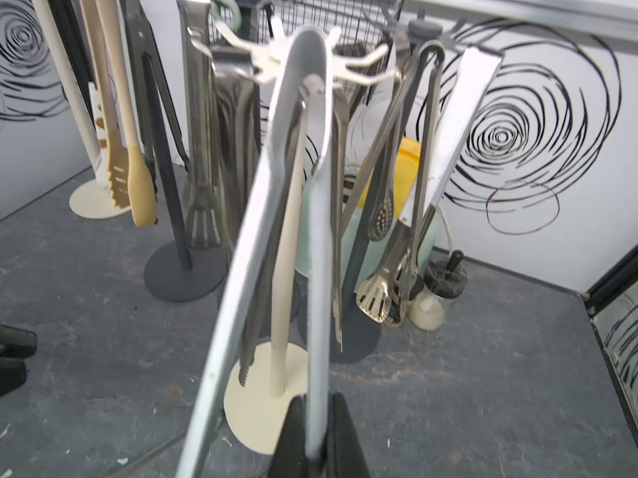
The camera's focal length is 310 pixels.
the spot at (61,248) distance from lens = 22.0in
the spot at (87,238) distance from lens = 22.9in
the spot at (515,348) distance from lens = 21.0in
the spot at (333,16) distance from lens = 19.6in
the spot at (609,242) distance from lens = 23.1in
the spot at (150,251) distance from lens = 22.8in
